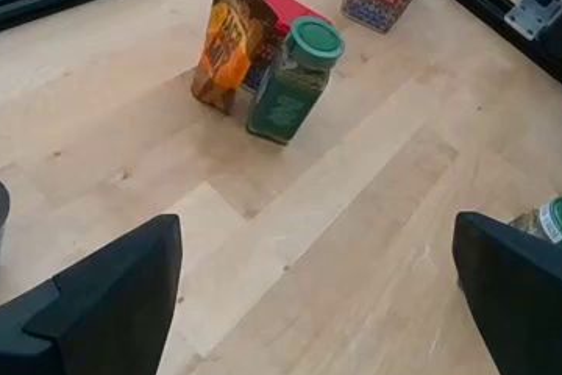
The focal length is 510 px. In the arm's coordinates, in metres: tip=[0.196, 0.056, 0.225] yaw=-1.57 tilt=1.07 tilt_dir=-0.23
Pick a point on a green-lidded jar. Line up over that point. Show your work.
Green-lidded jar: pixel (297, 78)
Spot straight below the gripper: below the picture
Error right in the picture ≈ 0.076 m
Error up in the picture ≈ 0.233 m
Picture right, in the arm's axes = (cos(yaw), sin(yaw)) = (cos(-1.57), sin(-1.57)) = (0.001, -1.000)
Picture up, in the arm's axes = (-sin(yaw), cos(yaw)) = (1.000, 0.001)
Move = error right · picture right + error up · picture up = 0.076 · (0.001, -1.000) + 0.233 · (1.000, 0.001) = (0.233, -0.076) m
Target = tip + move = (0.196, 0.056) + (0.233, -0.076) = (0.429, -0.020) m
Distance to move = √(0.233² + (-0.076)²) = 0.245 m
Already lined up (within 0.02 m)? 0.245 ≥ 0.02, so no
